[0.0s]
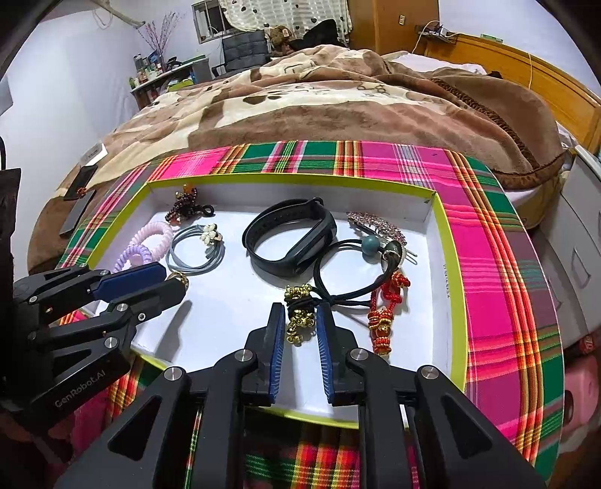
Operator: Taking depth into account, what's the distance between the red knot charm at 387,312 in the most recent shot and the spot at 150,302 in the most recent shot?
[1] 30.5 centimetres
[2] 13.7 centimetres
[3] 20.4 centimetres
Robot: [2] 13.7 centimetres
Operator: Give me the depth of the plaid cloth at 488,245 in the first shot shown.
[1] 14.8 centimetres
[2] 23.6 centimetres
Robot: [1] 14.8 centimetres
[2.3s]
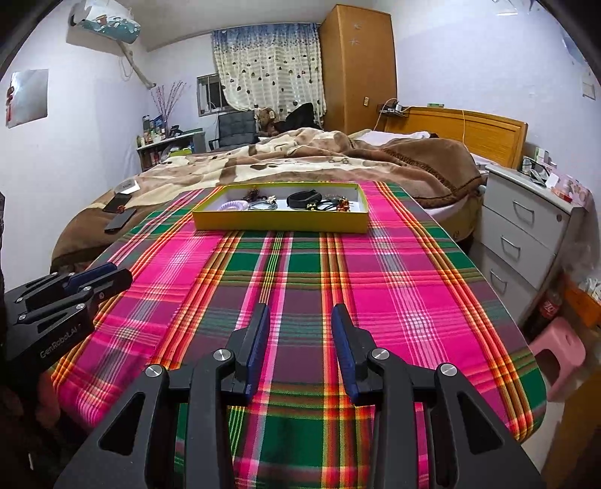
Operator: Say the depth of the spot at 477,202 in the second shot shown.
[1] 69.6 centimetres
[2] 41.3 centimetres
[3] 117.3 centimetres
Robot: [1] 69.6 centimetres
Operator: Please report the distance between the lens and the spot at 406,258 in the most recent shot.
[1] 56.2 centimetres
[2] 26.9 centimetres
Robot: [2] 26.9 centimetres
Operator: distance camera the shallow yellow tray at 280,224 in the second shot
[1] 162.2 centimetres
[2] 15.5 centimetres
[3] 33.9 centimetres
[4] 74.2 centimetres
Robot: [3] 33.9 centimetres
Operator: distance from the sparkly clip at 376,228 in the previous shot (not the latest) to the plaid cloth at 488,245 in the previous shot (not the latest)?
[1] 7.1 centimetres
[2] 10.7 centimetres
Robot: [2] 10.7 centimetres
